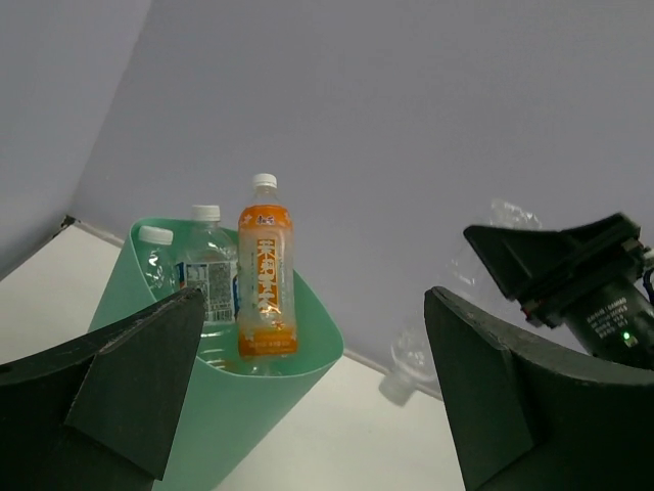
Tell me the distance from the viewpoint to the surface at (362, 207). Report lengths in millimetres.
Approx. 802 mm
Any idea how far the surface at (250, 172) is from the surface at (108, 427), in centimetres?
Approx. 70.0 cm
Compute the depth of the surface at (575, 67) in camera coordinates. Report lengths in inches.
Approx. 27.9 in
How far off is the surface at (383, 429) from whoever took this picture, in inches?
Approx. 30.9 in
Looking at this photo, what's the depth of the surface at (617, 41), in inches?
Approx. 27.3 in
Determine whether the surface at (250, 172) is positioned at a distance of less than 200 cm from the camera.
Yep
